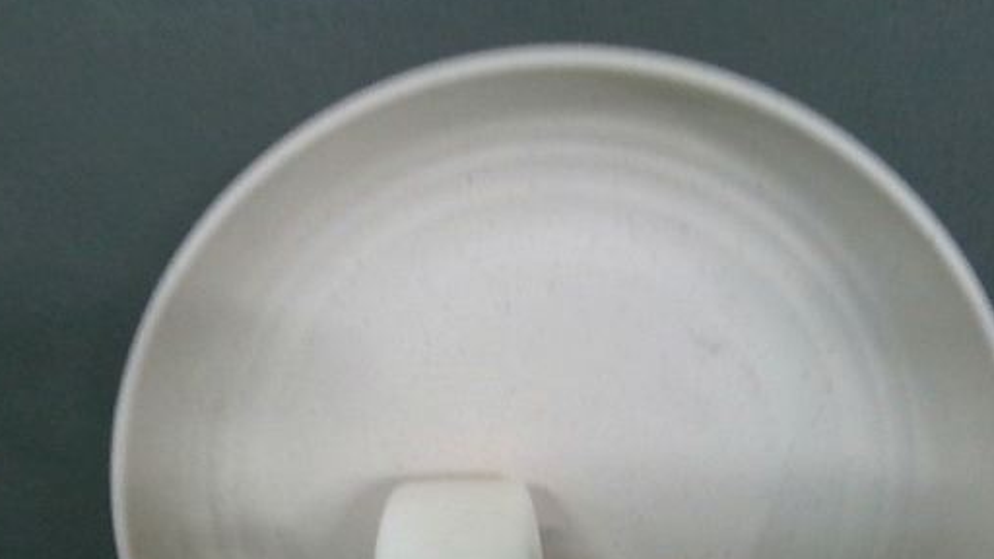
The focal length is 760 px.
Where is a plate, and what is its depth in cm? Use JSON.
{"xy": [610, 278], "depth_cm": 17.9}
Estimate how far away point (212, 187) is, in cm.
18.6
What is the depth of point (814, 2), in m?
0.17
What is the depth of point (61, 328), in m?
0.20
